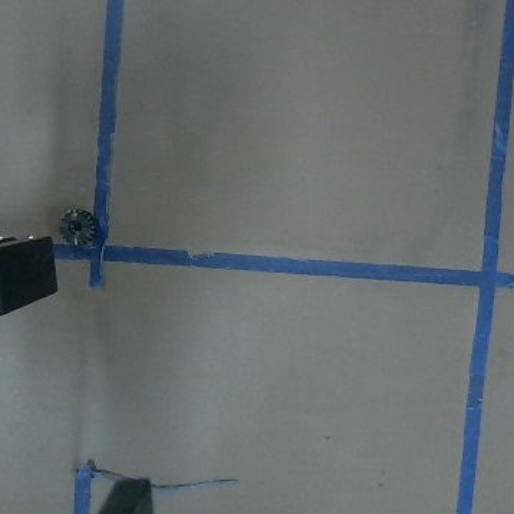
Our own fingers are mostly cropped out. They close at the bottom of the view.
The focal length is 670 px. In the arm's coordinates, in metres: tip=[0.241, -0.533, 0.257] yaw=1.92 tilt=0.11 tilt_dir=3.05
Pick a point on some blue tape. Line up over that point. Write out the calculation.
Blue tape: at (112, 127)
Spot straight below the gripper: (305, 339)
Gap right in the picture ≈ -0.116 m
Gap up in the picture ≈ 0.136 m
Picture right, in the arm's axes = (cos(yaw), sin(yaw)) = (cos(1.92), sin(1.92)) = (-0.342, 0.940)
Picture up, in the arm's axes = (-sin(yaw), cos(yaw)) = (-0.940, -0.342)
Move = gap right · picture right + gap up · picture up = -0.116 · (-0.342, 0.940) + 0.136 · (-0.940, -0.342) = (-0.088, -0.156) m
New position = tip + move = (0.241, -0.533) + (-0.088, -0.156) = (0.153, -0.689) m
Distance to move = √((-0.088)² + (-0.156)²) = 0.179 m
Already lined up (within 0.02 m)? 0.179 ≥ 0.02, so no
